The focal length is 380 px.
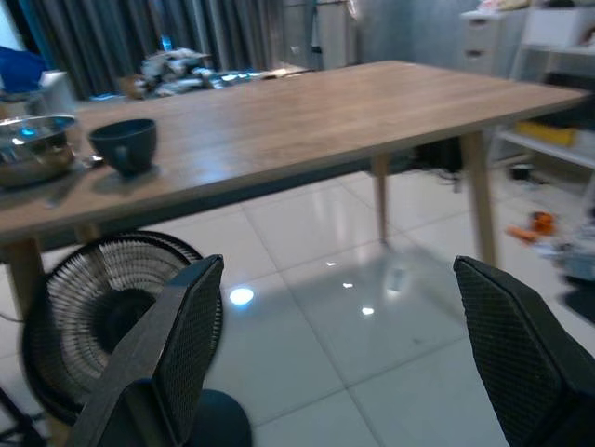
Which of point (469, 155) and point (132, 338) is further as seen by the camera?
point (469, 155)

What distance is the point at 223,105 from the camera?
2.816 ft

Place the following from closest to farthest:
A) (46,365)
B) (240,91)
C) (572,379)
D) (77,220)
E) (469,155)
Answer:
(572,379) → (77,220) → (46,365) → (469,155) → (240,91)

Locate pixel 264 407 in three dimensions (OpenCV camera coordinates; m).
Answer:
(-0.083, 0.474, 0.938)

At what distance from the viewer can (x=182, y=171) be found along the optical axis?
1.672 feet

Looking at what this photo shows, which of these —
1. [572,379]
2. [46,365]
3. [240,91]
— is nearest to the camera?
[572,379]

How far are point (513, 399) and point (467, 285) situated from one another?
3.2 centimetres

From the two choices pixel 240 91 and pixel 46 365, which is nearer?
pixel 46 365

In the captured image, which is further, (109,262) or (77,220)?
(109,262)

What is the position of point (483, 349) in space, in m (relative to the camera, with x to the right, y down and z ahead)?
(0.045, 0.032, 0.092)

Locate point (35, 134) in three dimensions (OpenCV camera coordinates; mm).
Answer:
(-389, -122, 560)

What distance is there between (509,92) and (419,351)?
2.256 feet

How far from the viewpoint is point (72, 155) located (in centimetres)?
55.3

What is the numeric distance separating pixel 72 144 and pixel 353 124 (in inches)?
17.09

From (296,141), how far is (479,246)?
521mm

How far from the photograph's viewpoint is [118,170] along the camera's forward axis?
50.5 centimetres

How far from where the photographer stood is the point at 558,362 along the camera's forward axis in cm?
6.6

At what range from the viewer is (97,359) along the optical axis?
1.856 feet

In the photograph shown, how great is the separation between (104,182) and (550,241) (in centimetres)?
151.0

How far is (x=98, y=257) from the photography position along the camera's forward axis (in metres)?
0.580

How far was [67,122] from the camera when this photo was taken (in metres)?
0.570

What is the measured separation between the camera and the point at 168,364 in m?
0.066

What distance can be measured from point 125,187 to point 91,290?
0.200 m
